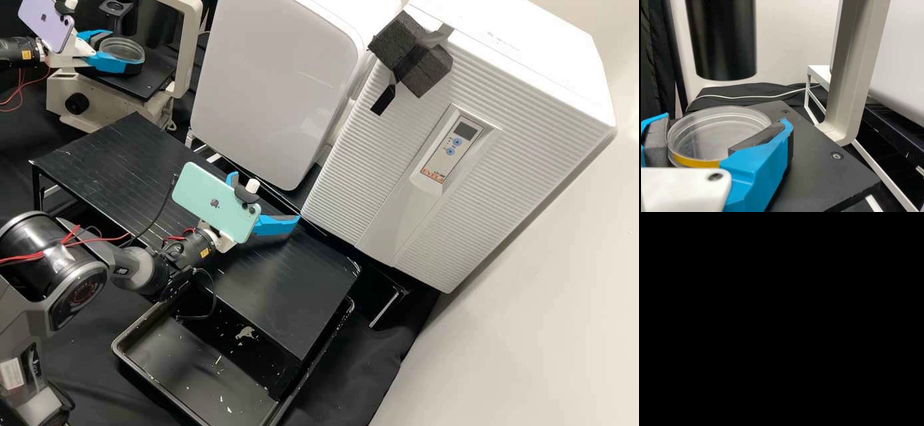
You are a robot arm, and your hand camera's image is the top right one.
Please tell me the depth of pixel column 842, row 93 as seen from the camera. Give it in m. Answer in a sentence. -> The distance from the camera to pixel column 842, row 93 is 0.217 m.
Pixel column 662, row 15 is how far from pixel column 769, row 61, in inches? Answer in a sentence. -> The direct distance between pixel column 769, row 61 and pixel column 662, row 15 works out to 15.3 in.
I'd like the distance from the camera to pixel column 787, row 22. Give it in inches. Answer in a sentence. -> From where the picture was taken, pixel column 787, row 22 is about 29.8 in away.
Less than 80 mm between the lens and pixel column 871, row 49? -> no
